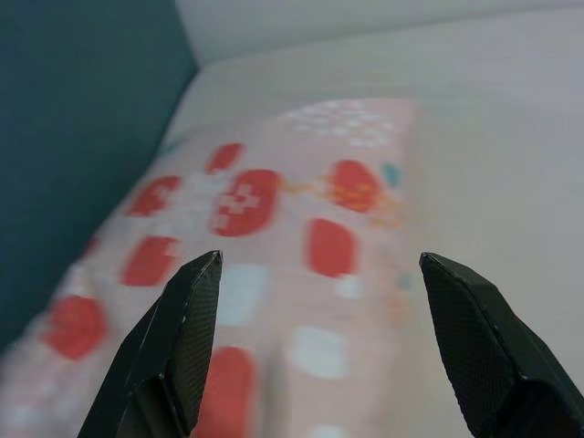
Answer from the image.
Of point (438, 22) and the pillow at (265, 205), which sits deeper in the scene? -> Point (438, 22) is deeper.
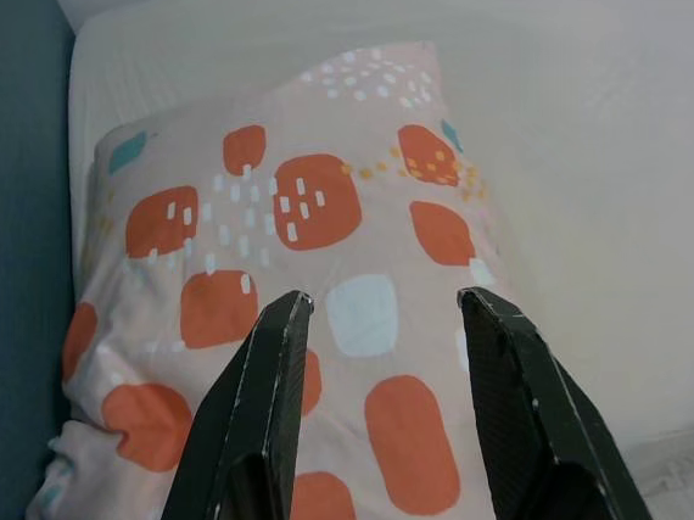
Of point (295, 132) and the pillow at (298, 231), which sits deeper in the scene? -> Point (295, 132) is deeper.
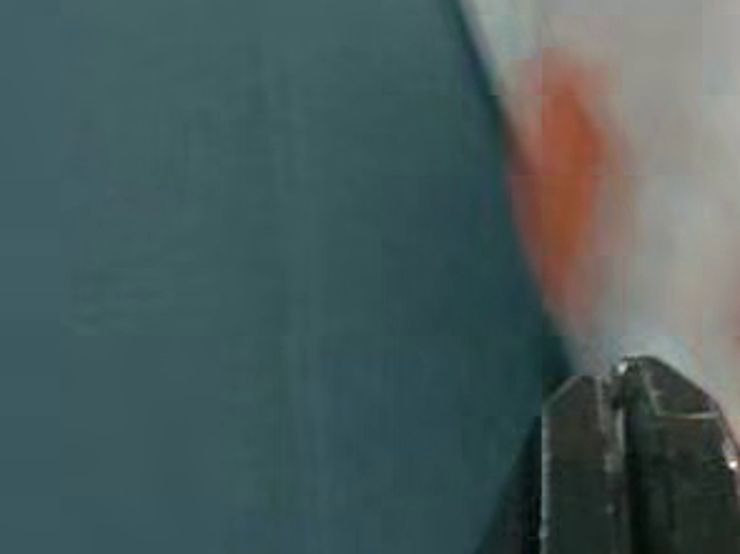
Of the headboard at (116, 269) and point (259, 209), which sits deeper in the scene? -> Point (259, 209) is deeper.
